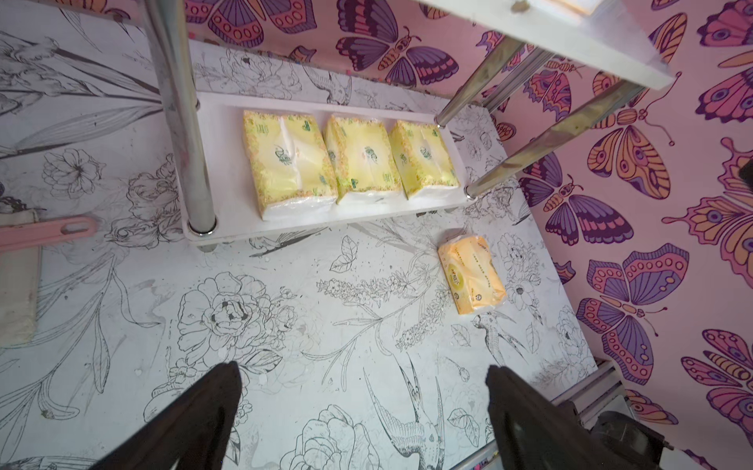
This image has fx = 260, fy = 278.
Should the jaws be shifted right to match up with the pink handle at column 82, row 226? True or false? False.
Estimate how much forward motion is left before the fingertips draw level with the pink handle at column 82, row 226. Something like 20.8 cm.
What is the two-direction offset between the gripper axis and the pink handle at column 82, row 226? Move 32.2 cm left and 4.4 cm down.
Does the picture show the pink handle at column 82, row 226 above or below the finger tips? In the picture, the pink handle at column 82, row 226 is above the finger tips.
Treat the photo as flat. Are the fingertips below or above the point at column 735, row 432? In the photo, the fingertips are above the point at column 735, row 432.
